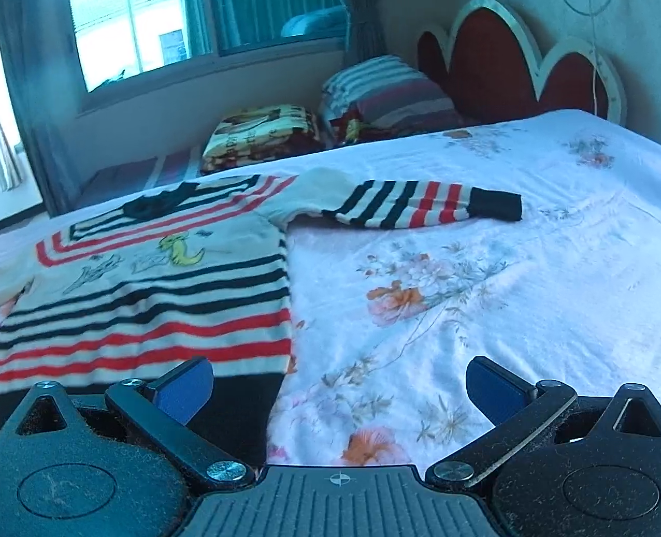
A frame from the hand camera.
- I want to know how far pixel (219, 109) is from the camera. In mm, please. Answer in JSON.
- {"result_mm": 1894}
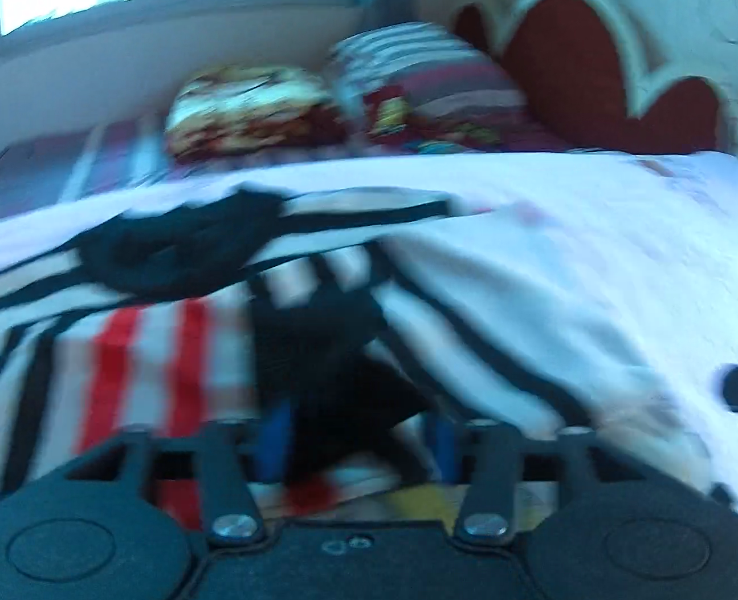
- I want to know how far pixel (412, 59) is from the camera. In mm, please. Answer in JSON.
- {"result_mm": 1160}
